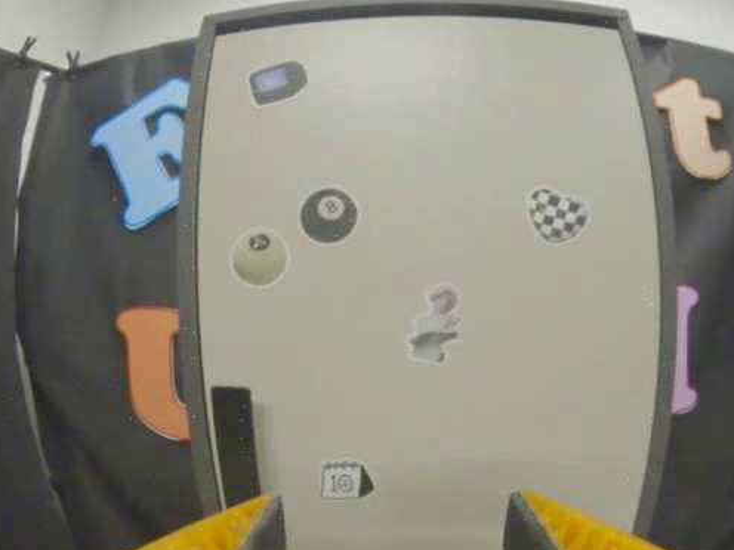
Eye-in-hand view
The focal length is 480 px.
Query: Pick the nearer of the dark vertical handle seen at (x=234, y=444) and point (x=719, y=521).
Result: the dark vertical handle seen at (x=234, y=444)
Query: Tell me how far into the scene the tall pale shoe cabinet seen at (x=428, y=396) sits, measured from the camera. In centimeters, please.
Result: 32.9 cm
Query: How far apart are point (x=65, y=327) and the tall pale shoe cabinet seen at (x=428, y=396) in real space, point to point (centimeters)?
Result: 74.6 cm
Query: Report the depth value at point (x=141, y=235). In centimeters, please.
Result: 82.6 cm
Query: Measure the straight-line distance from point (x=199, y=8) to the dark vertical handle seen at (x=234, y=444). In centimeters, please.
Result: 129.7 cm
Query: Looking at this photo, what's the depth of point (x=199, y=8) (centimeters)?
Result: 106.0 cm
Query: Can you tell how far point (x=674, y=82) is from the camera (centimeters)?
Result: 75.3 cm
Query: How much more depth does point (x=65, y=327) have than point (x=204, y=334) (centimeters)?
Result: 41.1 cm
